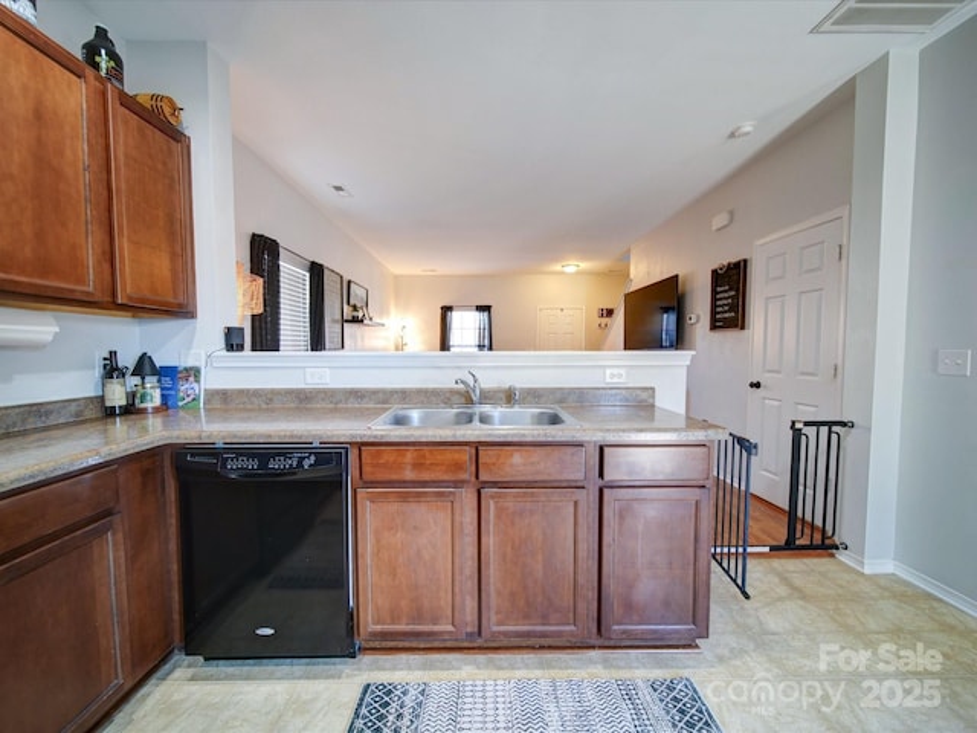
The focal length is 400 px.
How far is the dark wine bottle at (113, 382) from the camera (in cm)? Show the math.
Edge pixels: (112, 349), (116, 416)
True size ≈ 29.6 cm
Size in pixels = √((116 − 112)² + (416 − 349)²) = 67 px
Depth = focal length × true size ÷ size in pixels = 400 × 29.6 ÷ 67 = 176.7 cm
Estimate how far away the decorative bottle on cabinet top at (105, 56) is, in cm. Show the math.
Edge pixels: (81, 45), (124, 75)
True size ≈ 20.1 cm
Size in pixels = √((124 − 81)² + (75 − 45)²) = 52 px
Depth = focal length × true size ÷ size in pixels = 400 × 20.1 ÷ 52 = 154.6 cm
